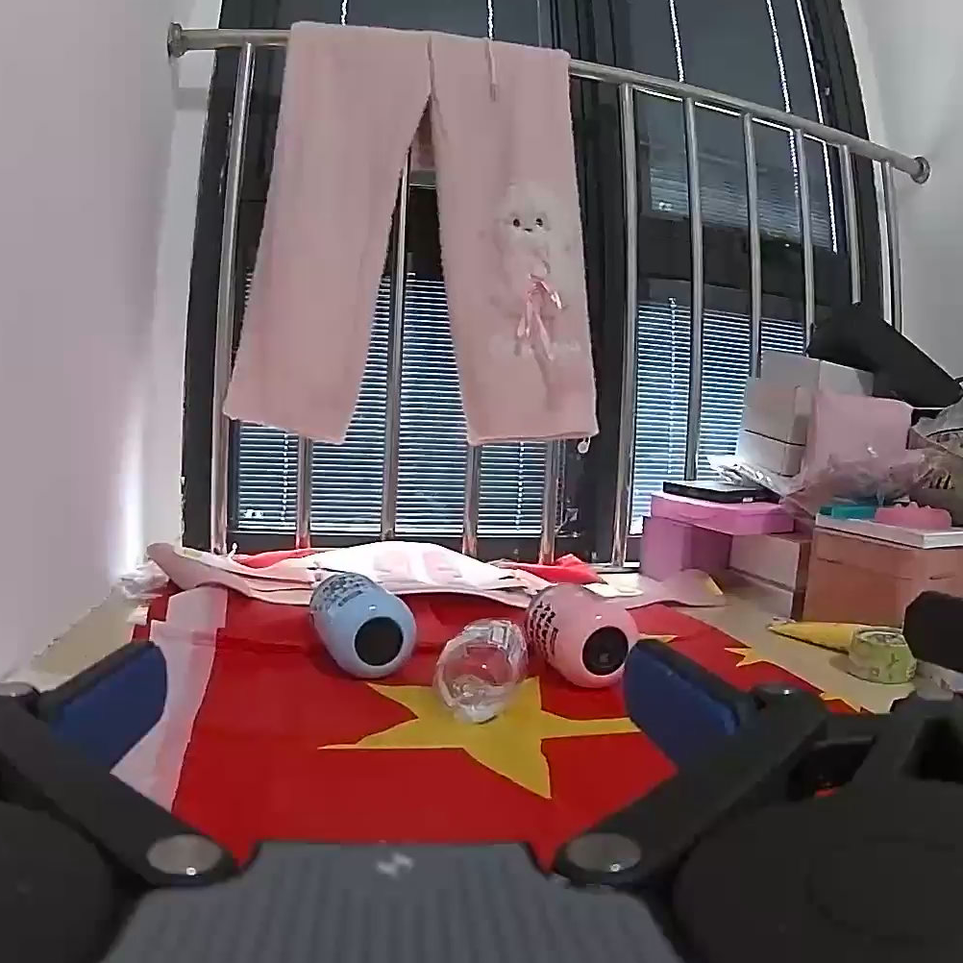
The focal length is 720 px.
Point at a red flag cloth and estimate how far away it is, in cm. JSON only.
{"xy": [297, 750], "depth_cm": 46.5}
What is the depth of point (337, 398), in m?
0.98
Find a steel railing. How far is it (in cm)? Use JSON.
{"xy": [180, 37], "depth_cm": 97.6}
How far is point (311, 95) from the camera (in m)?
0.97
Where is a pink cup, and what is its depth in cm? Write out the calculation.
Pixel: (585, 636)
Endpoints: (559, 671), (598, 597)
Size in pixels = sqrt((598 - 559)^2 + (671 - 597)^2) = 84 px
Physical size ≈ 7.4 cm
Depth = focal length * physical size / size in pixels = 720 * 7.4 / 84 = 63.4 cm
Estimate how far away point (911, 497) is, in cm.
77.4
